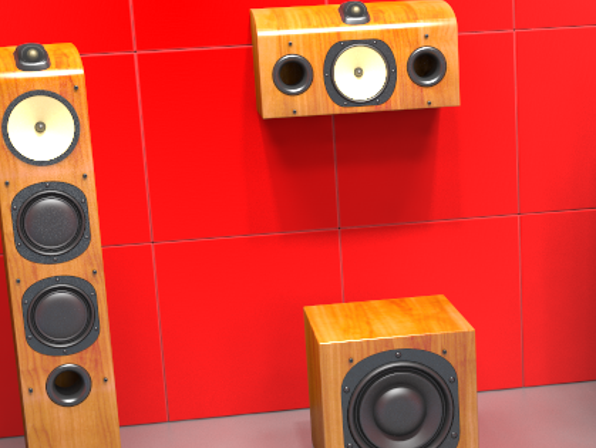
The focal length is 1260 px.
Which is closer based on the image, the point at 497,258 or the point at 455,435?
the point at 455,435

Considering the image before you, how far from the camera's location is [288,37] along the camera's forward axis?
3074 millimetres

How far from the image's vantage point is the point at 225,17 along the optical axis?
3280 mm

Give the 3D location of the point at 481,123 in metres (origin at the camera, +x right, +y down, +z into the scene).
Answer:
(0.50, -0.27, 3.39)

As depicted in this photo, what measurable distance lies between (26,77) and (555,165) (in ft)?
4.83

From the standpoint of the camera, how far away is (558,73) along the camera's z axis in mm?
3388

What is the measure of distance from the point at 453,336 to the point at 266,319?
0.73 meters

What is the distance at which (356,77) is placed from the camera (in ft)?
10.3

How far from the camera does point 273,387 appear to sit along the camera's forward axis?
347 centimetres

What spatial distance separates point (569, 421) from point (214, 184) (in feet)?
3.68

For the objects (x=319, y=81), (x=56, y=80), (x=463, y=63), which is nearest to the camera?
(x=56, y=80)

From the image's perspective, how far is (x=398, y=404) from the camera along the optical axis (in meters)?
2.86

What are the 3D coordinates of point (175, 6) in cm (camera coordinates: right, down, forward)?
(-31, -55, 326)

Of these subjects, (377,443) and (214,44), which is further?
(214,44)

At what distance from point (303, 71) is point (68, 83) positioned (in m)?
0.63

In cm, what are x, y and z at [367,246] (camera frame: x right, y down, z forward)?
(19, 6, 342)

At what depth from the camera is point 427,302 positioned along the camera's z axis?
10.2 feet

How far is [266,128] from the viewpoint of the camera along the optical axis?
3.34 metres

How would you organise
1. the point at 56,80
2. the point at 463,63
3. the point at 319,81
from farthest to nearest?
the point at 463,63
the point at 319,81
the point at 56,80

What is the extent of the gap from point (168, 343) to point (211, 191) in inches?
16.9

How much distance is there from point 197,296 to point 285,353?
289 millimetres

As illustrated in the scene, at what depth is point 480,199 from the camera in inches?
135

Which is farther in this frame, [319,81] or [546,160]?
[546,160]
